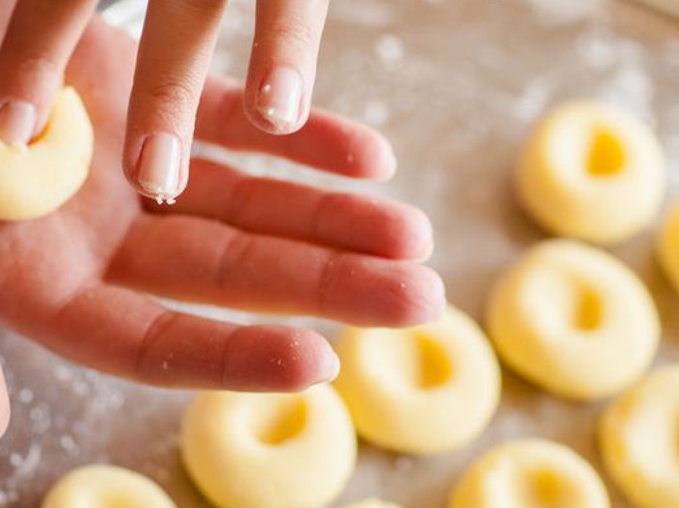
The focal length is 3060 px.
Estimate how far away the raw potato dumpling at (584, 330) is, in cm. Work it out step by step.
Edges: (485, 324), (660, 324)
Physical size ≈ 4.7 cm
Apparent size = 660 - 485 = 175 px
Depth = focal length × physical size / apparent size = 3060 × 4.7 / 175 = 82.2 cm
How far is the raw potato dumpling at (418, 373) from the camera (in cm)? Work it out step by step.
Edges: (334, 383), (501, 383)
Physical size ≈ 4.3 cm
Apparent size = 501 - 334 = 167 px
Depth = focal length × physical size / apparent size = 3060 × 4.3 / 167 = 78.8 cm
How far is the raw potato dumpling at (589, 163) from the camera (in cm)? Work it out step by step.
Edges: (514, 174), (665, 174)
Physical size ≈ 4.1 cm
Apparent size = 665 - 514 = 151 px
Depth = focal length × physical size / apparent size = 3060 × 4.1 / 151 = 83.1 cm
